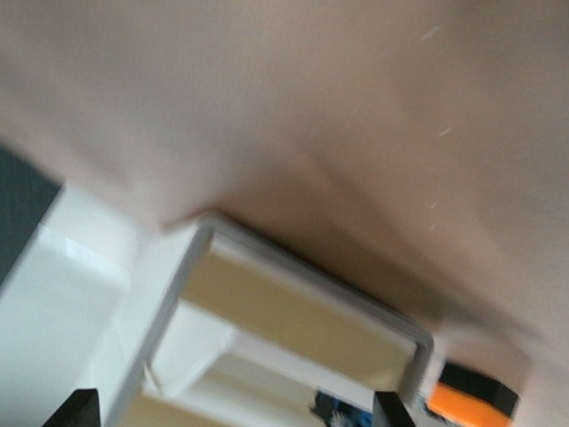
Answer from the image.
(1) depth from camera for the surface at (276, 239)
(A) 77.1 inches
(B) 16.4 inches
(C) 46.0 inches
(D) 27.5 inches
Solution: B
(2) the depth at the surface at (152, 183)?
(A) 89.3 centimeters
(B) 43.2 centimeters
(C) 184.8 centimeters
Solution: B
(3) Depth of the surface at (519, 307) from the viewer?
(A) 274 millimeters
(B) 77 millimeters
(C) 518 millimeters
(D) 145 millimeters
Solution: A
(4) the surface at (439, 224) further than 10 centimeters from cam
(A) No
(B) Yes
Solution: B
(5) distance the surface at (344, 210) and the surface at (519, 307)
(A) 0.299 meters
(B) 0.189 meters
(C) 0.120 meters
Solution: C
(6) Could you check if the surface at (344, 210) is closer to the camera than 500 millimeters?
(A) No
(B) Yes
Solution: B
